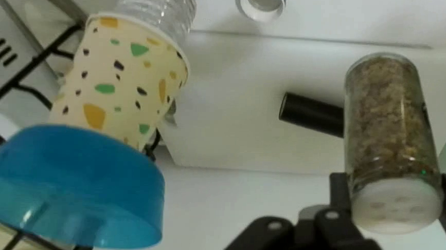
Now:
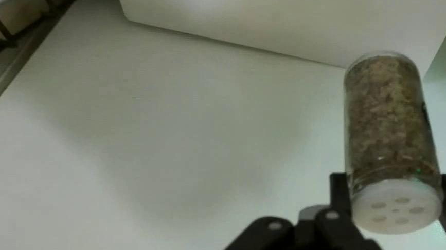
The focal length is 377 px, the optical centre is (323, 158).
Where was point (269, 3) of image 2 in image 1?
[289, 145]
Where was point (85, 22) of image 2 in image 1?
hidden
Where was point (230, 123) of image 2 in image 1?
hidden
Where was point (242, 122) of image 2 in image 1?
hidden
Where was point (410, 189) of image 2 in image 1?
moved
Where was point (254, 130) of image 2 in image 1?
hidden
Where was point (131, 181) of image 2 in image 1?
out of view
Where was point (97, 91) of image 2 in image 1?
hidden
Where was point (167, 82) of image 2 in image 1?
[214, 214]
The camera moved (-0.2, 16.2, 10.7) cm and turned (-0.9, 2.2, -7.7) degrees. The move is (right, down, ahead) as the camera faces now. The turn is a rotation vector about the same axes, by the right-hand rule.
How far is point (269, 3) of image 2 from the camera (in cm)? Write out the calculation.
Same point in image 1: (289, 145)
Lens distortion: small
With the camera's turn undone = (289, 145) rotated by (0.9, -2.2, 7.7) degrees = (277, 134)
Shift in y = 134 - 3 = 131 px
Pixels from centre = 134 - 158 = -24 px
Depth = (focal length × move down - pixels from centre × move ahead) / shift = (377 × 16.2 - (-24) × 10.7) / 131 = (6107.4 - (-256.8)) / 131 = 6364.2 / 131 = 48.6 cm
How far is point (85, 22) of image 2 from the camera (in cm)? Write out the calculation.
Same point in image 1: hidden, so can't triangulate
Depth ≈ 55.5 cm
